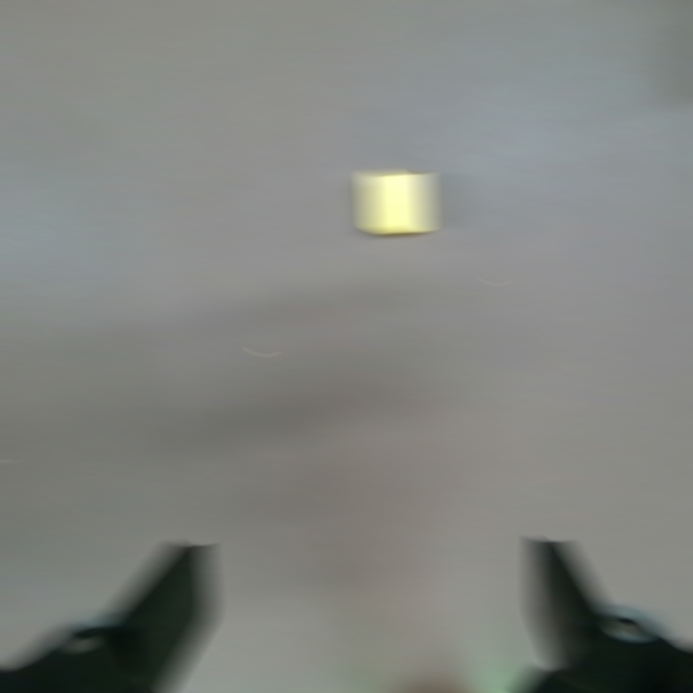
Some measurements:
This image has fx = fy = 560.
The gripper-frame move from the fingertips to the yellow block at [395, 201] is 3 millimetres to the right, 150 millimetres up and 347 millimetres forward.
